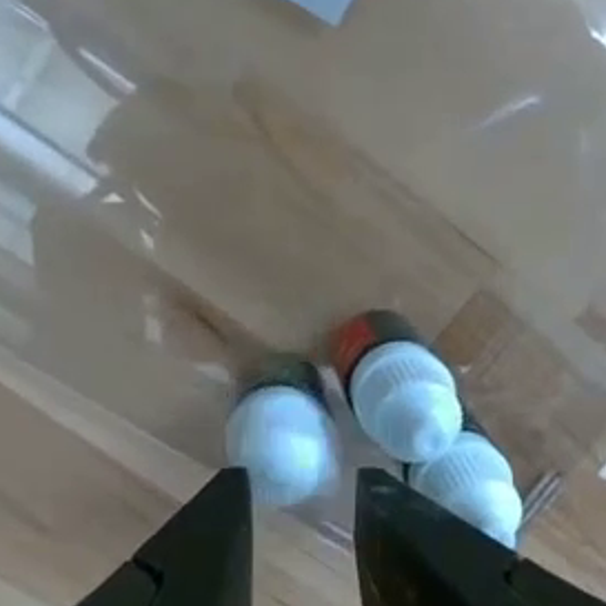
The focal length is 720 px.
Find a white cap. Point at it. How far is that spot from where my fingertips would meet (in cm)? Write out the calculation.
Where the fingertips would meet: at (310, 496), depth ≈ 10.9 cm
White cap: at (402, 382), depth ≈ 12.1 cm
Ahead = object depth − fingertip depth = 12.1 − 10.9 = 1.2 cm
Right of the fingertips ≈ 1.7 cm
Down from the fingertips ≈ -1.7 cm
Straight-line distance = √(ahead² + right² + down²) = √(1.2² + 1.7² + (-1.7)²) = 2.7 cm
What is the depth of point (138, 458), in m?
0.17
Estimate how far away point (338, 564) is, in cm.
17.6
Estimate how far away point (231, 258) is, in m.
0.15
